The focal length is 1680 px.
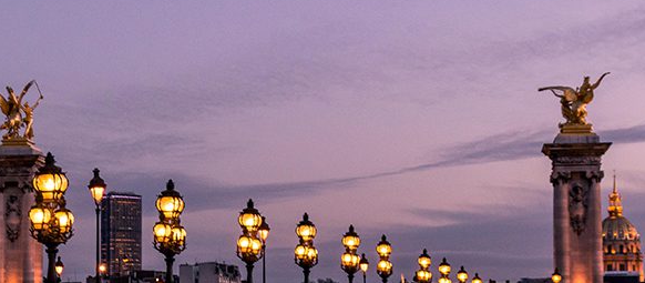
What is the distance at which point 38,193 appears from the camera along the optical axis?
101 feet

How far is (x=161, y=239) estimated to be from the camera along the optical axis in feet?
119

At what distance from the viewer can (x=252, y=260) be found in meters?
41.7

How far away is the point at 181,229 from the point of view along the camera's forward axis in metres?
37.2

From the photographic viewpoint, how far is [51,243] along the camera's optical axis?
99.8ft

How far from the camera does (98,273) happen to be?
132 ft

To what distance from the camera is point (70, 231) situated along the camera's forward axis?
31.3 meters

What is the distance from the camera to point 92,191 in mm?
35007

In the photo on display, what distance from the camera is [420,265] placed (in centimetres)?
7442

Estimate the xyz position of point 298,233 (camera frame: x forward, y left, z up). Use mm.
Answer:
(48340, 688, -2637)
